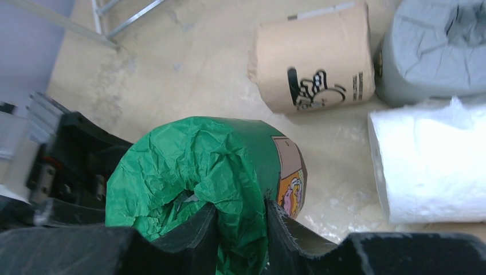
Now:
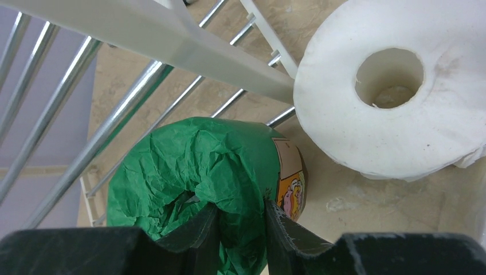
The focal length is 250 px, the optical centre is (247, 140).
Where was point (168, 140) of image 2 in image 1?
moved
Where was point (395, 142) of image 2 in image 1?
out of view
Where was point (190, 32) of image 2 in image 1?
out of view
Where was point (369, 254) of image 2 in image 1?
on the gripper
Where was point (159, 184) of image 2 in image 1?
moved
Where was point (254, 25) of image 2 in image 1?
out of view
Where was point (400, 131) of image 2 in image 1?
out of view
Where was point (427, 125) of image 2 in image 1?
out of view
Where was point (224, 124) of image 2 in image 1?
moved
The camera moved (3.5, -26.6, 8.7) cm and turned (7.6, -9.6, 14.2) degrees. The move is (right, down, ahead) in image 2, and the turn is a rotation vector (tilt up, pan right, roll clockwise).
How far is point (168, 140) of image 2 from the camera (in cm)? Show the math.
Match in image 1: it moved, so can't triangulate
Depth by eye: about 14.5 cm
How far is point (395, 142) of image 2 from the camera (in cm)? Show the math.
Match in image 1: out of view, so can't triangulate
Depth by eye: about 13.7 cm
